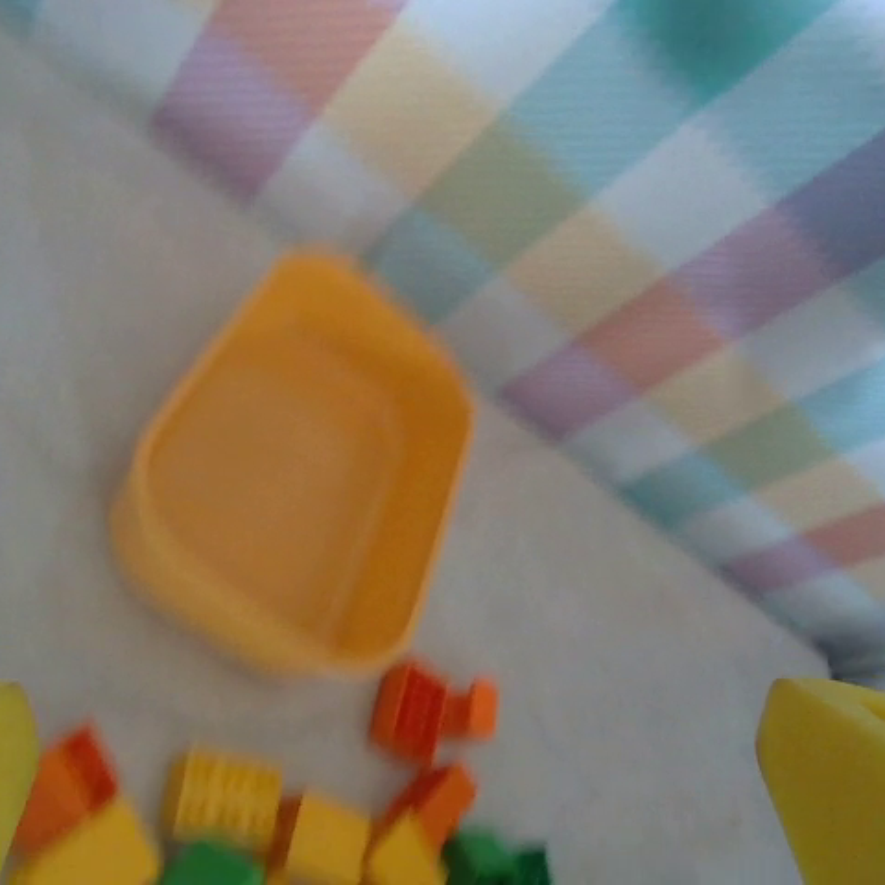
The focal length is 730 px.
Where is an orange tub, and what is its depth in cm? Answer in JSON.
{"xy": [283, 502], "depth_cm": 41.8}
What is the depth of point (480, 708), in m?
0.413
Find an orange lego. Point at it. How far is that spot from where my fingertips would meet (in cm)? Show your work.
Where the fingertips would meet: at (395, 718), depth ≈ 9.3 cm
Orange lego: at (439, 797), depth ≈ 36.7 cm
Forward = object depth - fingertip depth = 36.7 - 9.3 = 27.4 cm
Right of the fingertips ≈ 2.5 cm
Down from the fingertips ≈ 14.4 cm
Distance = √(forward² + right² + down²) = √(27.4² + 2.5² + 14.4²) = 31.1 cm
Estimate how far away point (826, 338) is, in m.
0.560
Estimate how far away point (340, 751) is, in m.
0.378
